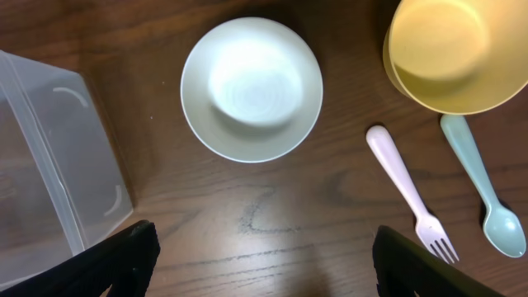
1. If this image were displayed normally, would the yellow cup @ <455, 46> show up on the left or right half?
right
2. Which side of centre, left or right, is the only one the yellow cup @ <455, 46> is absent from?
left
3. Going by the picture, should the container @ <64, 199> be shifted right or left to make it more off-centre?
left
